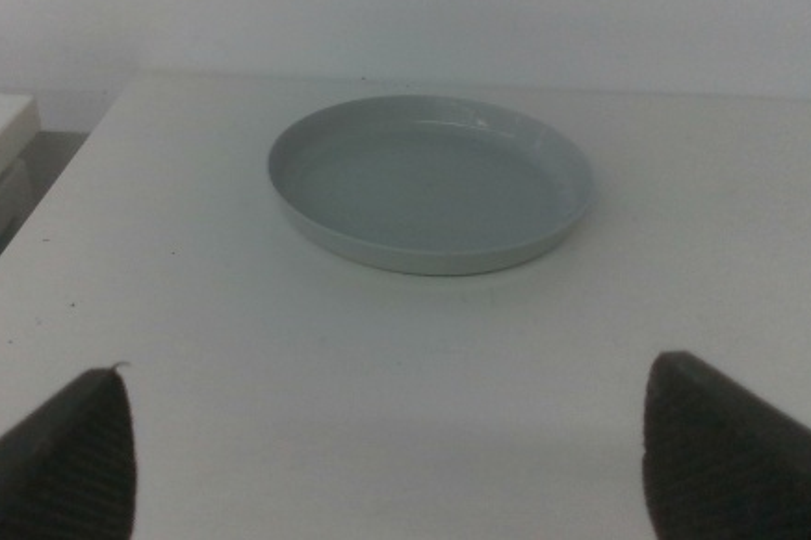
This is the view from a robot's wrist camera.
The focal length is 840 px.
How far forward along the gripper's pointing direction does the grey bowl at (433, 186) sit relative to the gripper's fingertips? Roughly is fine.
35 centimeters.
Does the grey bowl lie on the left-hand or right-hand side of the gripper?
Right.
